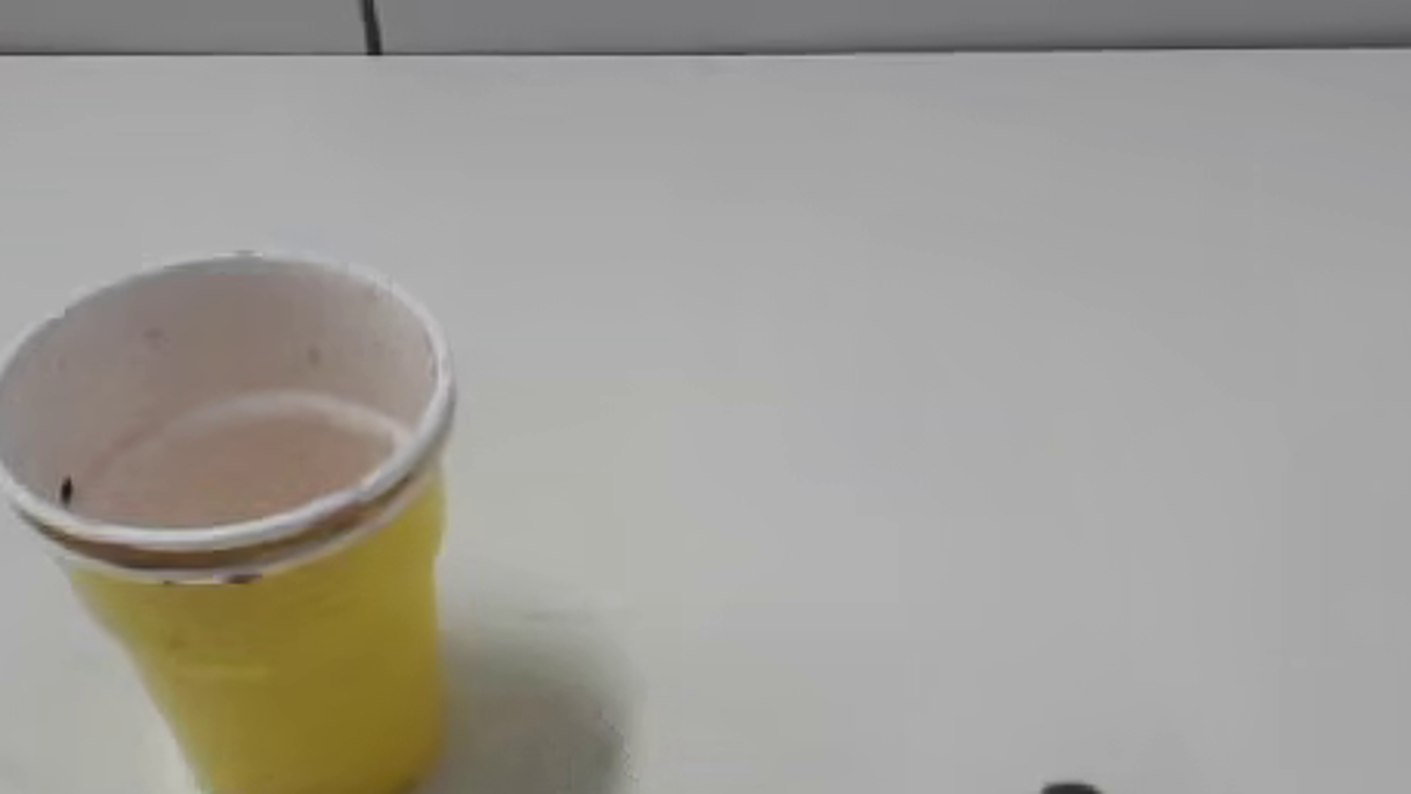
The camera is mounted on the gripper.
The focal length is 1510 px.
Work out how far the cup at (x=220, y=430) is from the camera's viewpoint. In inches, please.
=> 11 inches.
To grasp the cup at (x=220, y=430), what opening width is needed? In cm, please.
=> 6 centimeters.
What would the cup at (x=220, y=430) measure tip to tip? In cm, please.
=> 9 centimeters.
